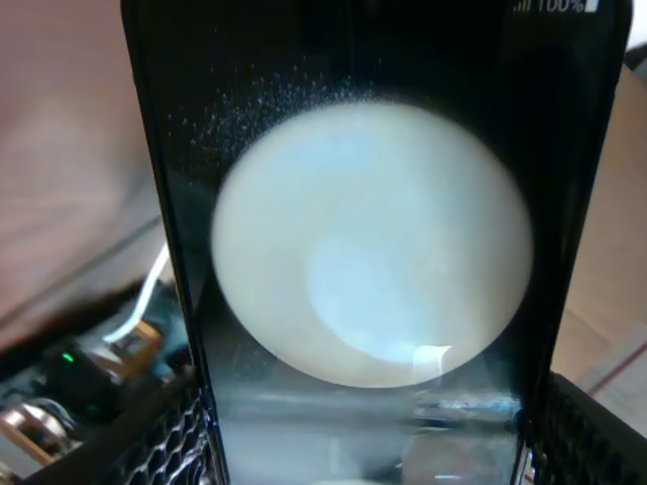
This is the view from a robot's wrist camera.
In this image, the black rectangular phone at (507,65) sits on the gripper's right.
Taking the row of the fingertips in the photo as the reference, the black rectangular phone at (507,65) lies above it.
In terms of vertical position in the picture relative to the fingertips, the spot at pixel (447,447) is further down.
